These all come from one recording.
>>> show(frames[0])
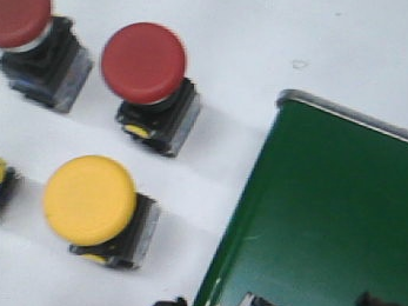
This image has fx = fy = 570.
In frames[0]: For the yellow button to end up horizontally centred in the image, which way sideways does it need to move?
right
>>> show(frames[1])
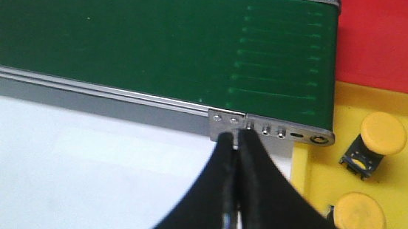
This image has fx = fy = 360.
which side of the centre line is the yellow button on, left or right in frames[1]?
right
